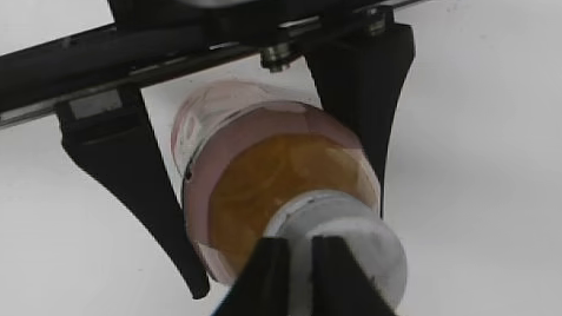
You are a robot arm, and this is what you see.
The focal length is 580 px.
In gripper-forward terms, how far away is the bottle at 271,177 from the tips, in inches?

1.2 inches

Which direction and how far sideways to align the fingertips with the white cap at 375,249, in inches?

Right: 0.6 inches

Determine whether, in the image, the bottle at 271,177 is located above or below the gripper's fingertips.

Above

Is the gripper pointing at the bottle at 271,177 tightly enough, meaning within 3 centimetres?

Yes

